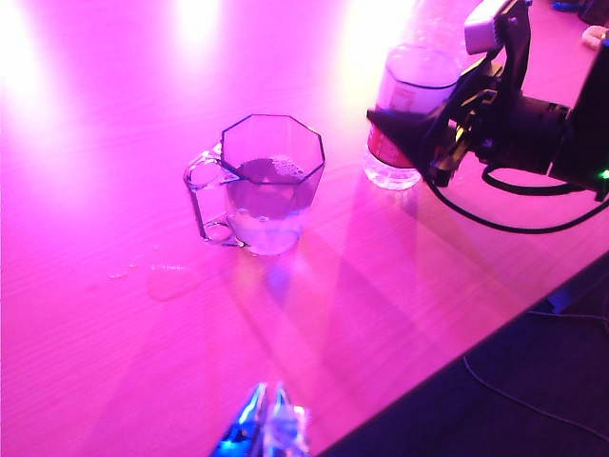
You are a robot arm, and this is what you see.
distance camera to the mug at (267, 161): 37cm.
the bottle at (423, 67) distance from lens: 36cm.
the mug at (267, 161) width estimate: 9cm.
